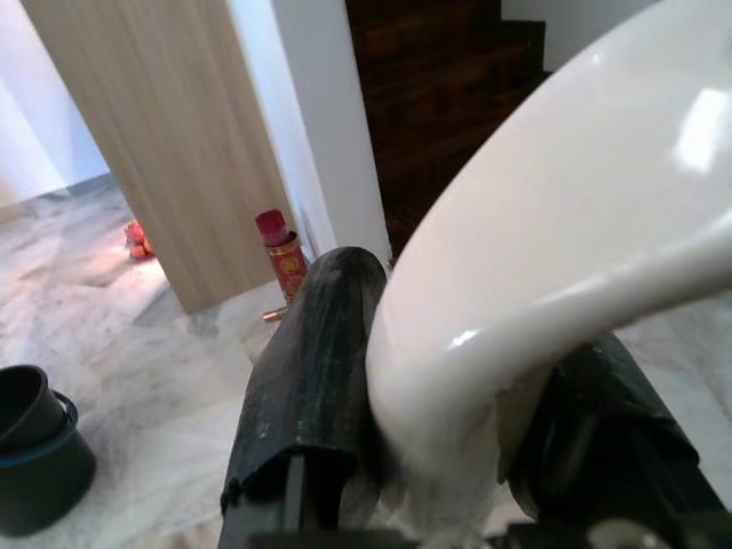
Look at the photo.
Operator: What distance is the spot at (x=108, y=122) from the camera at? Answer in centimeters.
Robot: approx. 115.7 cm
Operator: Can you tell how much farther the camera is from the spot at (x=77, y=62) than from the spot at (x=506, y=351)? Answer in centimeters.
Robot: approx. 100.8 cm
Operator: Is the spot at (x=443, y=518) less than 4.4 cm away from where the picture was taken? Yes or no?
Robot: no
Operator: Which is at a greater distance from the camera, the spot at (x=203, y=515) or the spot at (x=240, y=85)?
Robot: the spot at (x=240, y=85)
Operator: From the camera, how far is the spot at (x=272, y=57)? Answer in centimeters.
Robot: approx. 96.1 cm
